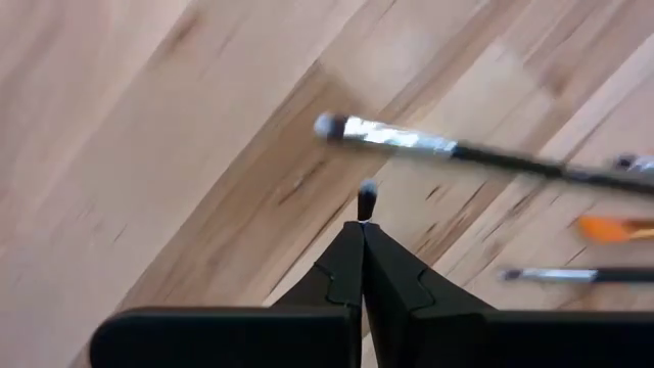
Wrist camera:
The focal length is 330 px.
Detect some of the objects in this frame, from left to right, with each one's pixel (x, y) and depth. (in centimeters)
1. black makeup brush: [328, 126]; 12.0 cm
2. orange brush: [599, 229]; 13.7 cm
3. black makeup brush: [613, 274]; 14.1 cm

